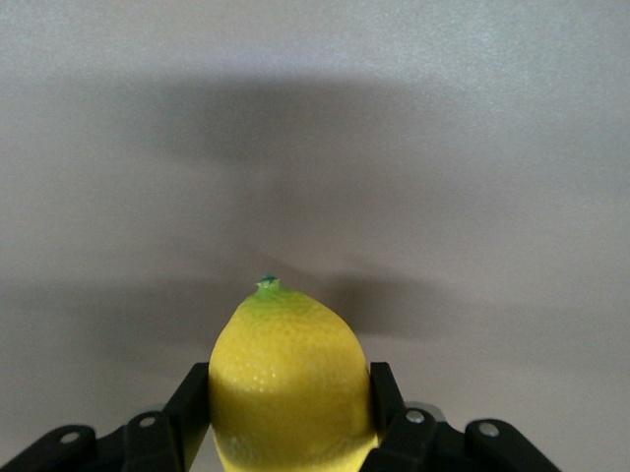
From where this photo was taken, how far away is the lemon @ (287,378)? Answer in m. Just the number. 0.123
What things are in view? A lemon and black gripper fingers
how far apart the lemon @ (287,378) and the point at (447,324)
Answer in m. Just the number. 0.102
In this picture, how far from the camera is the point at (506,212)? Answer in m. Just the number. 0.169
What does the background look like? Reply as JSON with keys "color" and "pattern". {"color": "grey", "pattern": "plain with soft shadows"}
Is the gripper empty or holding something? Holding something
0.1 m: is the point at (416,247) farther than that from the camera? yes
